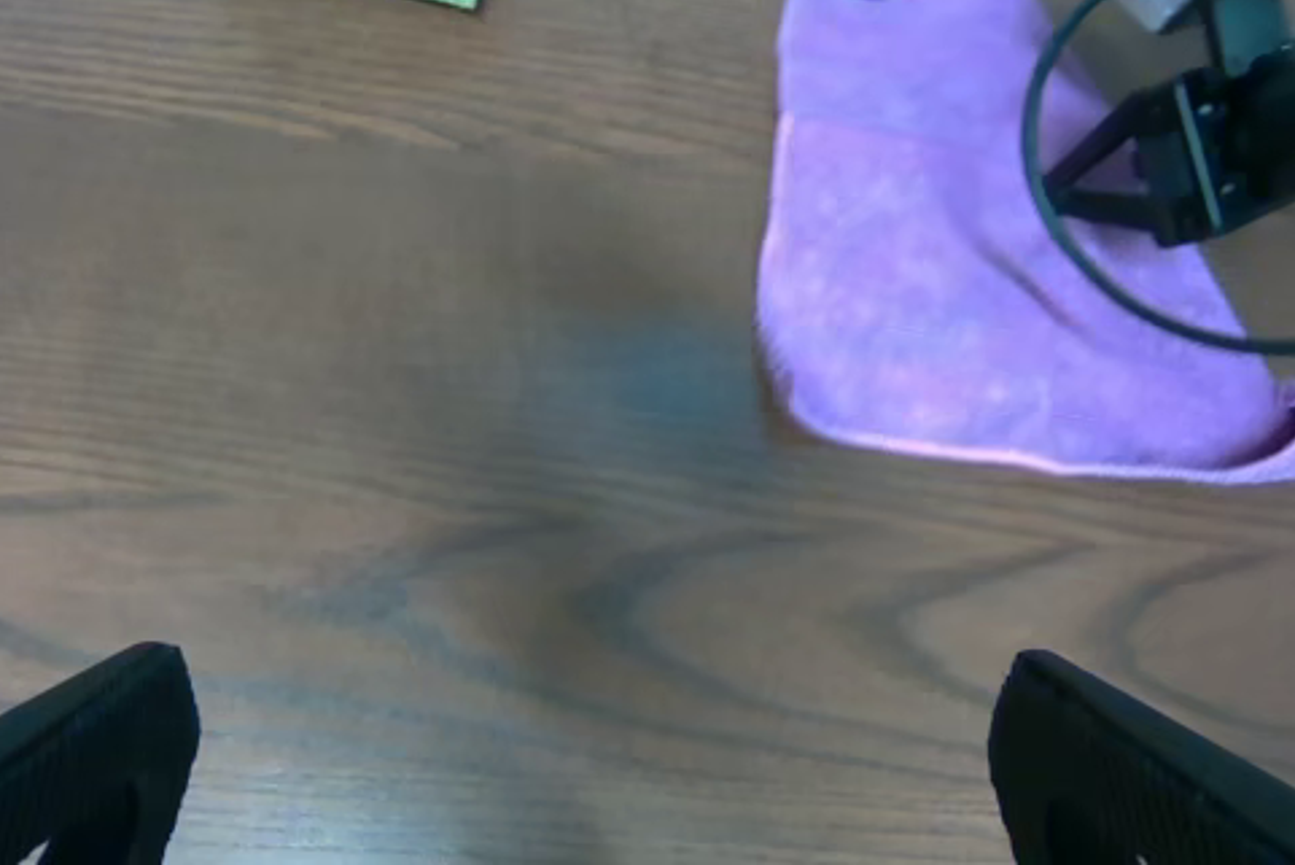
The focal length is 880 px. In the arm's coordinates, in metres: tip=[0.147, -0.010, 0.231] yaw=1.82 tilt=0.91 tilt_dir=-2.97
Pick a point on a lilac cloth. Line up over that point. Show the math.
Lilac cloth: at (951, 351)
Where the gripper would land: (514, 766)
Error right in the image: about 0.191 m
Error up in the image: about 0.175 m
Image right, in the arm's axes = (cos(yaw), sin(yaw)) = (cos(1.82), sin(1.82)) = (-0.247, 0.969)
Image up, in the arm's axes = (-sin(yaw), cos(yaw)) = (-0.969, -0.247)
Move = error right * image right + error up * image up = 0.191 * (-0.247, 0.969) + 0.175 * (-0.969, -0.247) = (-0.217, 0.142) m
Goal = tip + move = (0.147, -0.010) + (-0.217, 0.142) = (-0.070, 0.132) m
Distance to move = sqrt((-0.217)^2 + 0.142^2) = 0.259 m
Lined up already (within 0.02 m)? 0.259 >= 0.02, so no
